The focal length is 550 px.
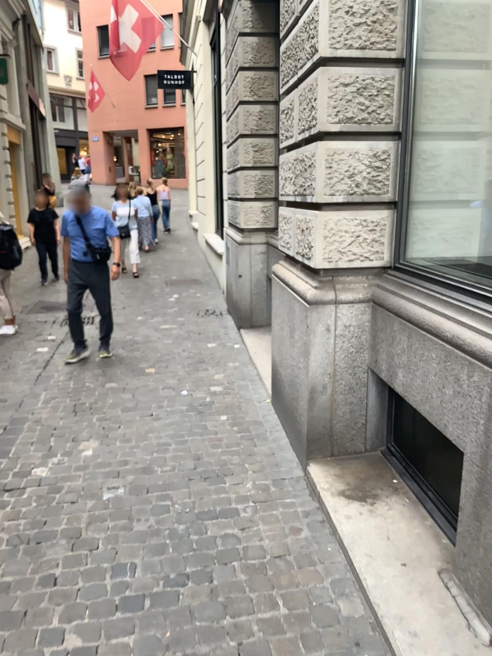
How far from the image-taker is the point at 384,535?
2.24 meters

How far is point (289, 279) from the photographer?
3.12m

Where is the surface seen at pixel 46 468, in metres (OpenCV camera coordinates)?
(-1.09, 0.81, 3.02)

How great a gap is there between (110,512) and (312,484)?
974mm

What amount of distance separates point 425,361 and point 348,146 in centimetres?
108

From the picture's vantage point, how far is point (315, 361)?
9.06 feet

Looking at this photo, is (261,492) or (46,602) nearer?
(46,602)

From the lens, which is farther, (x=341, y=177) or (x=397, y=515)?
(x=341, y=177)

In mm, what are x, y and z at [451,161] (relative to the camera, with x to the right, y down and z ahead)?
(1021, -789, 2729)

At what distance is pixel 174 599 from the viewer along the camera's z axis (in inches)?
78.9

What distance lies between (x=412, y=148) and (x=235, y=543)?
6.57 feet

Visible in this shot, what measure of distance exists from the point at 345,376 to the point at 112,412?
1785 millimetres

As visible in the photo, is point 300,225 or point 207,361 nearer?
point 300,225

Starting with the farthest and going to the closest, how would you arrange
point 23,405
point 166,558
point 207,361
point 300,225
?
point 207,361, point 23,405, point 300,225, point 166,558

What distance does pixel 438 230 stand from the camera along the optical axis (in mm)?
2797

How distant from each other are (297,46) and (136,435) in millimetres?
2452

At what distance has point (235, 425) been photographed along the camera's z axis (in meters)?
3.58

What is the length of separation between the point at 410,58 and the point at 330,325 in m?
1.30

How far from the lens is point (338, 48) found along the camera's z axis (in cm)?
252

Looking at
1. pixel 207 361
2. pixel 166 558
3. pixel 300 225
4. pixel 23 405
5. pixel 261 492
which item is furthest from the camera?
pixel 207 361

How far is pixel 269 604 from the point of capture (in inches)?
77.2

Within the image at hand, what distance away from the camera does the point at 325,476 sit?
2.72 metres

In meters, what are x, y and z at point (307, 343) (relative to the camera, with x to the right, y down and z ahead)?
(0.32, 0.12, 2.83)
